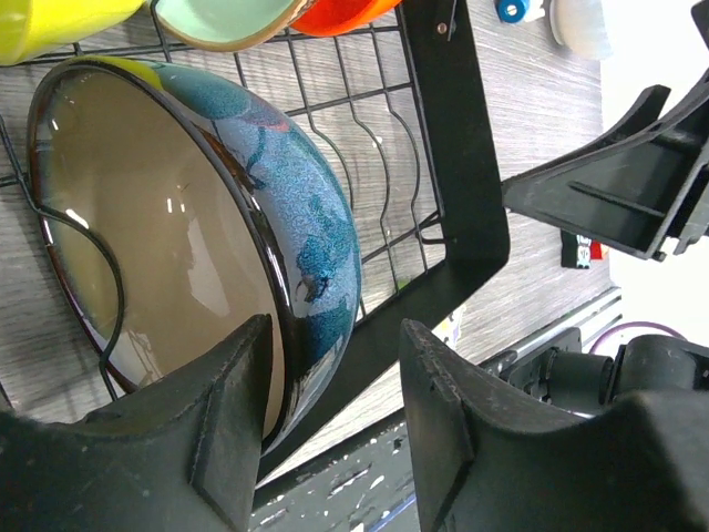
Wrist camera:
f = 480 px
> gap between jaw tips and the teal bowl at [174, 163]? No need to be exact. Use a full sentence.
Right now, the teal bowl at [174, 163] is 79 mm from the gripper tips.
> gap between jaw tips and the dish rack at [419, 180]? No need to be exact. Use a full sentence.
Right now, the dish rack is 209 mm from the gripper tips.
> gap between jaw tips and the orange bowl at [324, 24]? No need to be exact. Use a full sentence.
Right now, the orange bowl at [324, 24] is 163 mm from the gripper tips.
